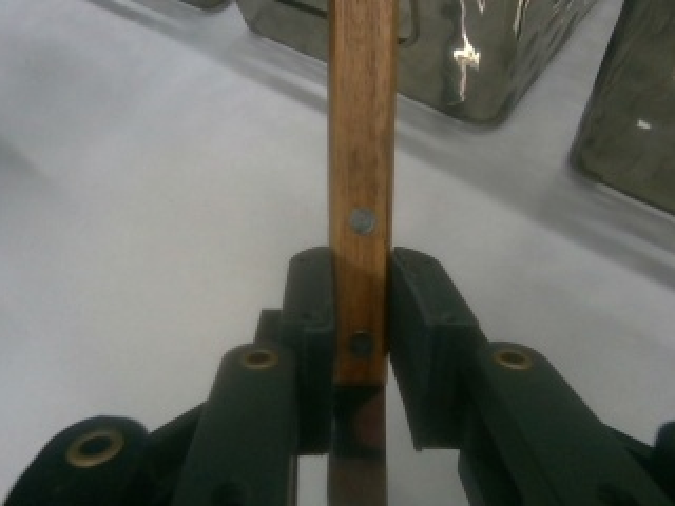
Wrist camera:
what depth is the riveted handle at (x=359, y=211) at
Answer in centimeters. 8.8 cm
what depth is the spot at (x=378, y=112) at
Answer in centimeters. 8.7 cm
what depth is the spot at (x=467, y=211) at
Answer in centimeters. 17.5 cm
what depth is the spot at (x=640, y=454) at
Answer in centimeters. 6.2 cm
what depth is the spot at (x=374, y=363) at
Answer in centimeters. 9.0 cm
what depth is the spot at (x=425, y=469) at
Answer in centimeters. 13.9 cm
